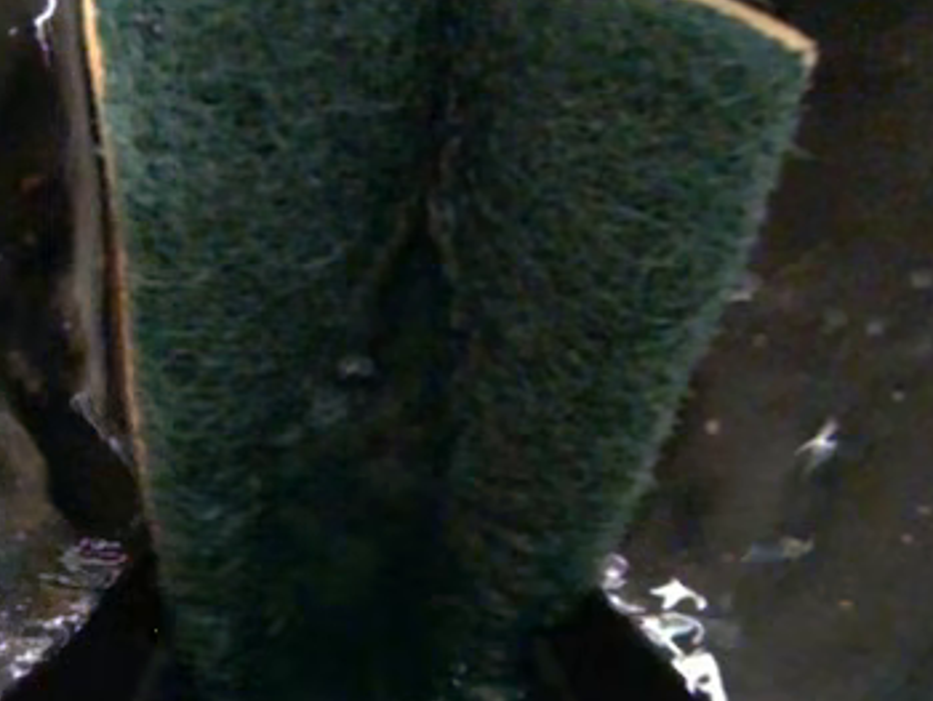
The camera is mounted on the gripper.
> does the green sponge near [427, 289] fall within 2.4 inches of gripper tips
yes
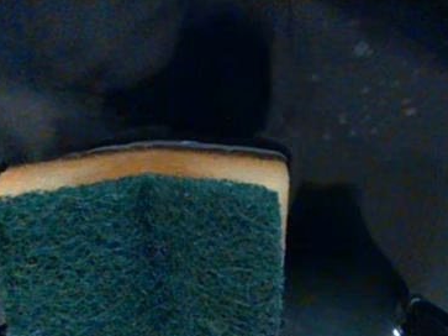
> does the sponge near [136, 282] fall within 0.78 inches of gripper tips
no
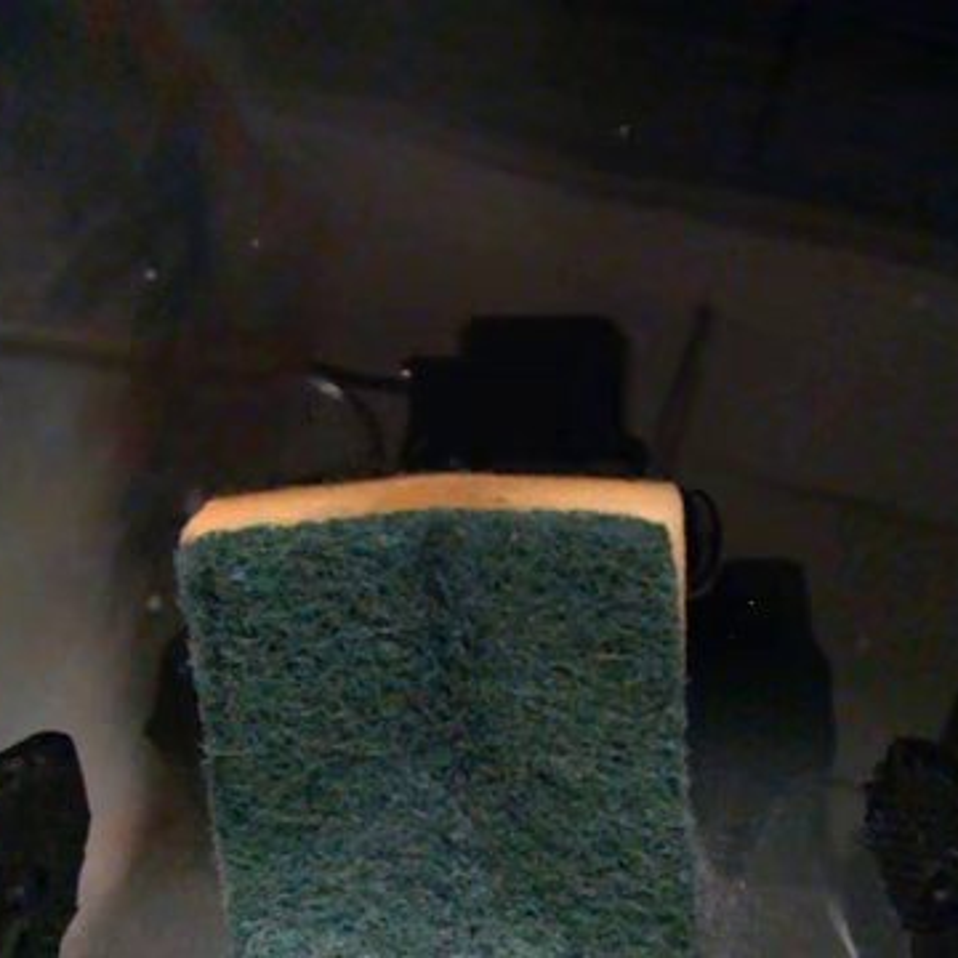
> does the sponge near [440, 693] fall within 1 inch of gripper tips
yes
